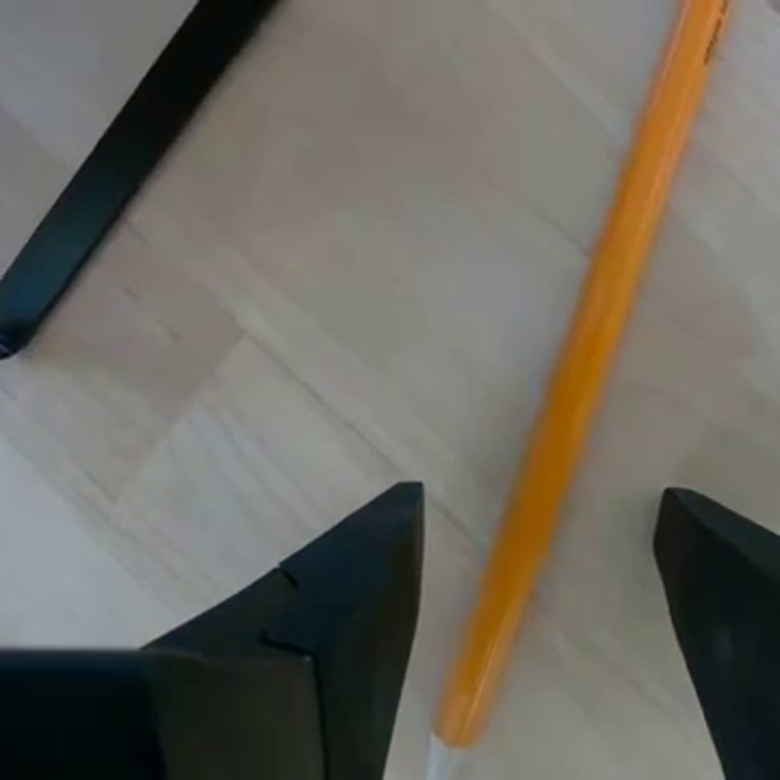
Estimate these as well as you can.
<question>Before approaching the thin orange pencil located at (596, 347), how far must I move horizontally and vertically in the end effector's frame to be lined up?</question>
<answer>right 7 mm; up 26 mm</answer>
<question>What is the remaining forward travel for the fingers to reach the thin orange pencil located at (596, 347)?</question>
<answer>7 mm</answer>
